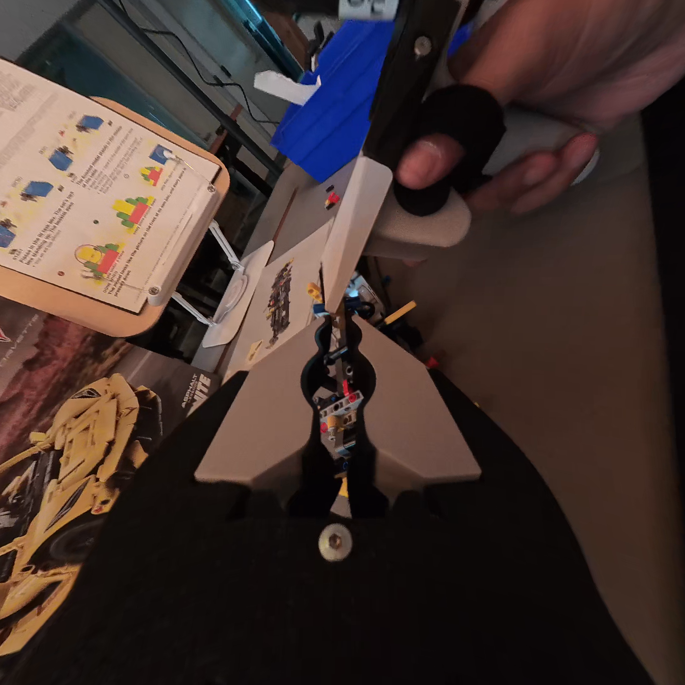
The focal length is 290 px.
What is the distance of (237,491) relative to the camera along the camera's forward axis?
0.201 feet

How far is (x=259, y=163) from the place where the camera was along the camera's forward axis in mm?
4333

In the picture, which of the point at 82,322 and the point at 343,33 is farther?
the point at 343,33

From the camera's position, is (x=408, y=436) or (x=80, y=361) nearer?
(x=408, y=436)

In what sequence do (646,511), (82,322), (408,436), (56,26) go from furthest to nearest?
1. (56,26)
2. (82,322)
3. (646,511)
4. (408,436)

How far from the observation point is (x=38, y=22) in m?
2.781

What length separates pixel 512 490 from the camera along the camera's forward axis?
6.2cm

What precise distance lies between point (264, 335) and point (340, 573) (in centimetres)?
38.0

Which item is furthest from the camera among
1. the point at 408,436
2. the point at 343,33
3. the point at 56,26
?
the point at 56,26

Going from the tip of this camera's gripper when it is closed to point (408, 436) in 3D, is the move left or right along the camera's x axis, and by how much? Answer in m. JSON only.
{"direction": "right", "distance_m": 0.017}

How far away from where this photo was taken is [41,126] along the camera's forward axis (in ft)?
1.338

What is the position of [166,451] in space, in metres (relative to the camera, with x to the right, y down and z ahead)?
(-0.042, 0.026, 0.069)

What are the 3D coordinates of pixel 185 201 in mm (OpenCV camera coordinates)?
(-248, -223, 454)

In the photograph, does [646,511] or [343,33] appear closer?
[646,511]

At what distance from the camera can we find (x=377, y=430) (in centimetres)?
7.5

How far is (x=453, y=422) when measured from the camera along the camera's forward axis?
0.077 m

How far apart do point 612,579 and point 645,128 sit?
0.222 m

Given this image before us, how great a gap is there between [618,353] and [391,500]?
13.4 cm

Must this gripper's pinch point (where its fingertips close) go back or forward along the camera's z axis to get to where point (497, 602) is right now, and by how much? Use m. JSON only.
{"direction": "back", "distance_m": 0.110}

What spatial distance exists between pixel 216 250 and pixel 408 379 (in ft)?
9.268

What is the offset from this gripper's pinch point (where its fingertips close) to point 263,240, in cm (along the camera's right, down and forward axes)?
(-17.2, -21.0, 47.7)

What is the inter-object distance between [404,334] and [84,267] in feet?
1.469

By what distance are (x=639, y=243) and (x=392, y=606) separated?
0.646ft

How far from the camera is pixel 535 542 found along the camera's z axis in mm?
53

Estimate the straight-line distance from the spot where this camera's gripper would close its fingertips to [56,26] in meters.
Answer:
5.069

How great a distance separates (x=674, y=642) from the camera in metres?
0.092

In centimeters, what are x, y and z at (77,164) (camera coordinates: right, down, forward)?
(-38.1, -25.6, 41.3)
